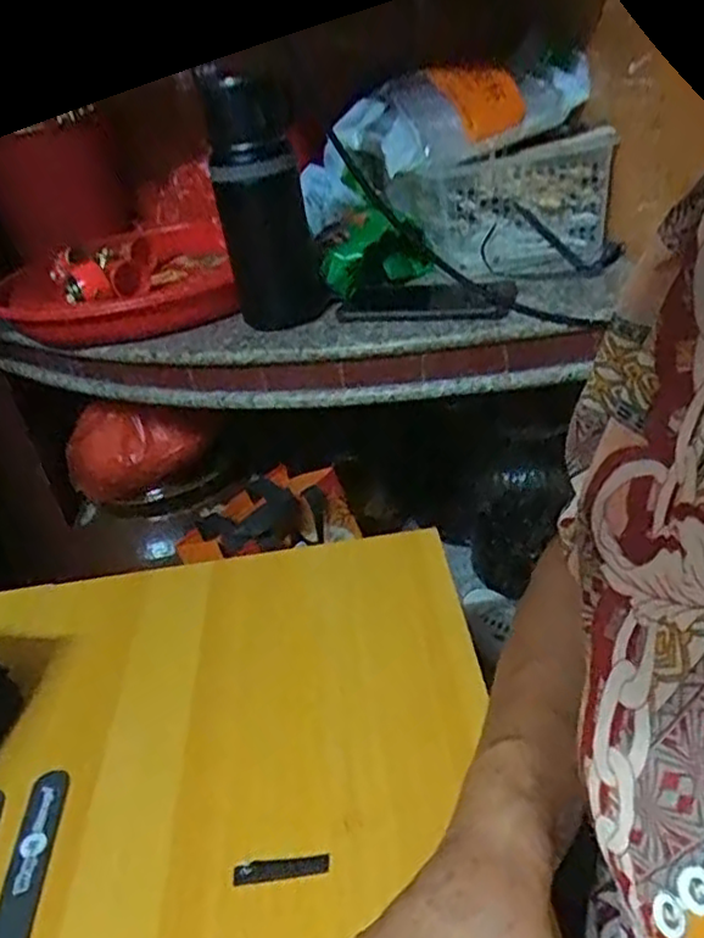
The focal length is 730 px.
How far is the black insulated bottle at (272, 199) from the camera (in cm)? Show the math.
Edge pixels: (228, 75), (290, 329)
Real size ≈ 24.6 cm
Size in the image = √((290 - 228)² + (329 - 75)²) = 261 px
Depth = focal length × real size / size in the image = 730 × 24.6 / 261 = 68.8 cm
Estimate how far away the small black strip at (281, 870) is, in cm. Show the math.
Edge pixels: (232, 875), (330, 863)
Real size ≈ 4.6 cm
Size in the image = √((330 - 232)² + (875 - 863)²) = 99 px
Depth = focal length × real size / size in the image = 730 × 4.6 / 99 = 33.9 cm
